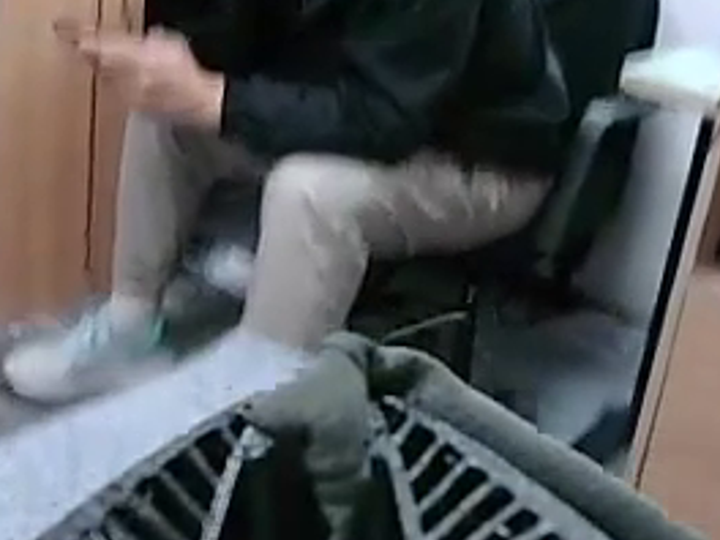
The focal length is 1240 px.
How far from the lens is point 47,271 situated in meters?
2.08

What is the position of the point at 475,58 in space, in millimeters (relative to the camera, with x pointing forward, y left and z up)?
(1455, -138, 251)

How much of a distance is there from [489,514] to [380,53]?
4.445 ft

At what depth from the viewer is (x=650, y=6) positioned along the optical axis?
1714 millimetres

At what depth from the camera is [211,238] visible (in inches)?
78.25

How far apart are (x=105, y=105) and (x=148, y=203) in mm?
230

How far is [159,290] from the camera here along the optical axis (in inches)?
77.56

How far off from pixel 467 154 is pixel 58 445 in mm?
829

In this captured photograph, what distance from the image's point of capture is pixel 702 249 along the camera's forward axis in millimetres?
1307

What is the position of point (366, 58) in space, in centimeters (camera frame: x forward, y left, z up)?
(144.0, -0.8, 24.8)

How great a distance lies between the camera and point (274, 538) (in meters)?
0.12

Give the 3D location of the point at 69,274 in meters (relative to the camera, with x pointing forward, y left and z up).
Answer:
(2.118, 0.494, -0.006)

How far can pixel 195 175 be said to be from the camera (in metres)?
1.90

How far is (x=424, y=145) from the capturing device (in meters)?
1.49

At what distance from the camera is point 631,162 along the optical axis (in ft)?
5.68
